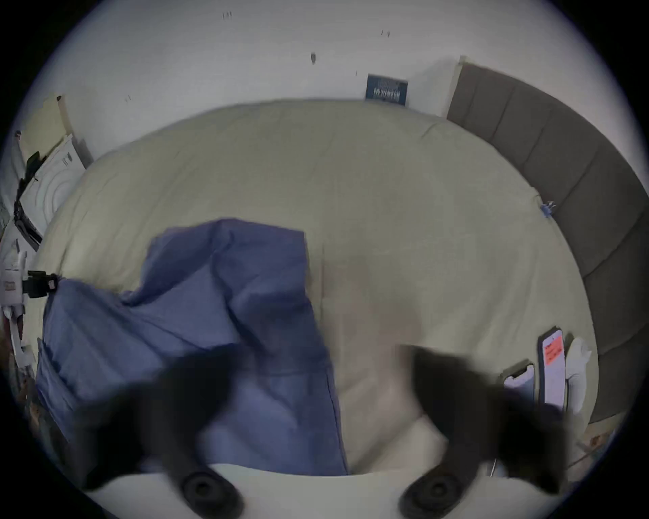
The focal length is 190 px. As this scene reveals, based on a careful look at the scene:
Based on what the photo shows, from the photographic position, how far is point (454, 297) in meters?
0.14

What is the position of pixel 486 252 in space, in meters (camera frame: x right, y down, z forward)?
(0.169, -0.008, 0.154)

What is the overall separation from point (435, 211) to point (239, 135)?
13.20 inches

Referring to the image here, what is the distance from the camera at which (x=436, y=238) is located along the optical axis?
0.534 ft

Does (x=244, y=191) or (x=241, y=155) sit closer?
(x=244, y=191)

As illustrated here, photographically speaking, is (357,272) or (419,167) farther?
(419,167)

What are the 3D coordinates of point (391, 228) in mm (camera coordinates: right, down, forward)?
(60, -28, 167)

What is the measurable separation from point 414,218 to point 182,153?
0.40 metres

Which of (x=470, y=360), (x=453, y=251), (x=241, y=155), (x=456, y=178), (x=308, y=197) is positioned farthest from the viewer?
(x=241, y=155)

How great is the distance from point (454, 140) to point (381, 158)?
8.73 inches

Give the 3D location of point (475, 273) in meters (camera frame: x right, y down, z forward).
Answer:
(0.141, 0.013, 0.144)

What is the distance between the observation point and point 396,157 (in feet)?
0.75

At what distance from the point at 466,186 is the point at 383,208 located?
0.485ft

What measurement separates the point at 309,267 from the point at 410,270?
0.08 metres

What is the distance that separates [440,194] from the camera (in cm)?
19.2

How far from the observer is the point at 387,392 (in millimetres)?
104

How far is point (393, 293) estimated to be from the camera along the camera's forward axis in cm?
13.8

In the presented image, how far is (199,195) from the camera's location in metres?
0.19

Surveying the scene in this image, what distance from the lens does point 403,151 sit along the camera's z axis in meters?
0.24

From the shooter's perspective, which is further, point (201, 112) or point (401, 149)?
point (201, 112)

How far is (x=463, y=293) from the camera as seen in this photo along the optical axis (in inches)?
5.34

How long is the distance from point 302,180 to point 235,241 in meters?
0.10

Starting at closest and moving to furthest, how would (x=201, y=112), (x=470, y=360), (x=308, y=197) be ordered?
(x=470, y=360) → (x=308, y=197) → (x=201, y=112)
